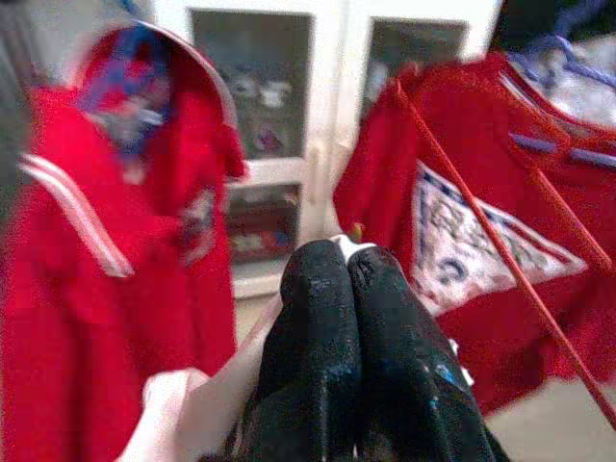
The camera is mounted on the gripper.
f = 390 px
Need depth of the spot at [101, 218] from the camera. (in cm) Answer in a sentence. The photo places the spot at [101, 218] at a depth of 26.3 cm.
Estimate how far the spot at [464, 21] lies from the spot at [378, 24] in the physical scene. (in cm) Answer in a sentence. Measured point to point, the spot at [378, 24] and the spot at [464, 21] are 20.3 cm apart.
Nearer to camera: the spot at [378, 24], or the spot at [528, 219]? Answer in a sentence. Of the spot at [378, 24] and the spot at [528, 219], the one in front from the camera's view is the spot at [528, 219].
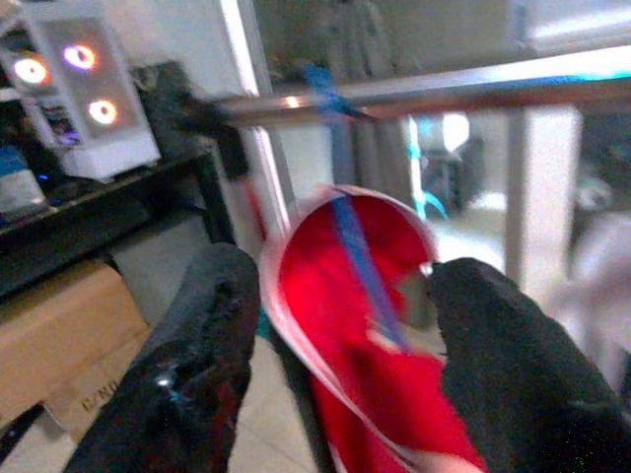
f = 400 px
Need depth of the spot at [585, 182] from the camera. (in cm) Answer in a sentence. The photo places the spot at [585, 182] at a depth of 63.9 cm.
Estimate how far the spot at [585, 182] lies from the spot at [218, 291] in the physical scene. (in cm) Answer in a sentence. Measured point to point, the spot at [218, 291] and the spot at [585, 182] are 73.0 cm apart.
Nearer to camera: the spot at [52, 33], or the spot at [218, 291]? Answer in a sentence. Of the spot at [52, 33] and the spot at [218, 291], the one in front from the camera's view is the spot at [218, 291].
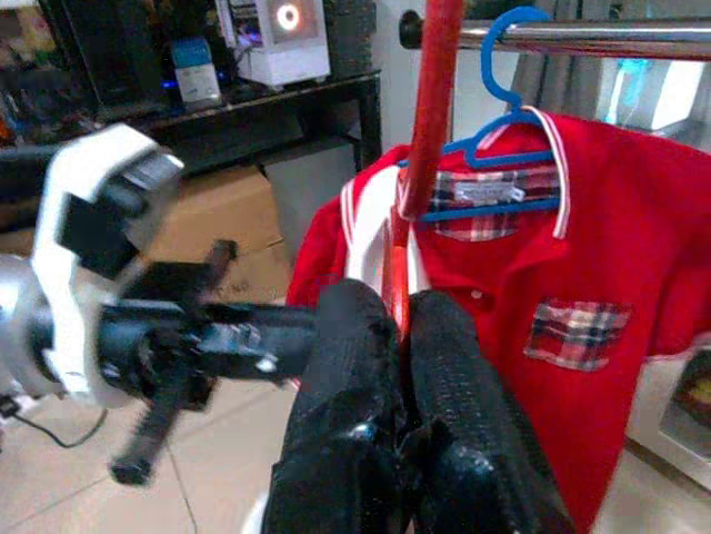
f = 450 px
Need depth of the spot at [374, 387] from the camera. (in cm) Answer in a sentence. The photo places the spot at [374, 387] at a depth of 6.2 cm.
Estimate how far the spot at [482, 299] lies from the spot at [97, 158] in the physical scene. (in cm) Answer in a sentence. Measured point to point, the spot at [97, 158] and the spot at [482, 299] are 34.4 cm apart.
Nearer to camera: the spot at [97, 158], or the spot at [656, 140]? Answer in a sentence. Of the spot at [97, 158] and the spot at [656, 140], the one in front from the camera's view is the spot at [97, 158].
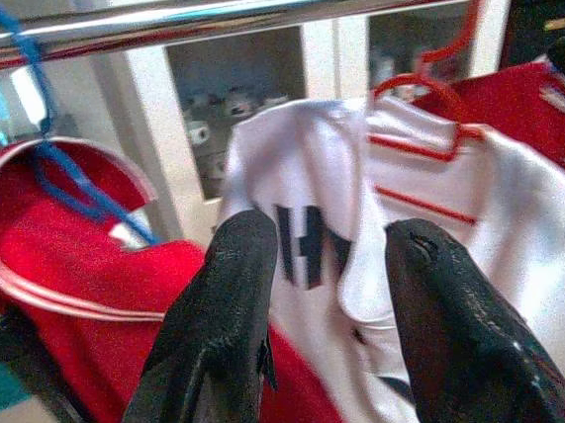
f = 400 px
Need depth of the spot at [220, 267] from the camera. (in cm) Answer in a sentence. The photo places the spot at [220, 267] at a depth of 7.5 cm.
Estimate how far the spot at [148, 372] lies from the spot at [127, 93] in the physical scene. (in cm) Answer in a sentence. Measured point to point, the spot at [127, 93] and the spot at [148, 372] are 74.4 cm apart.
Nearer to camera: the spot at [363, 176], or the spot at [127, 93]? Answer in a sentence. Of the spot at [363, 176] and the spot at [127, 93], the one in front from the camera's view is the spot at [363, 176].
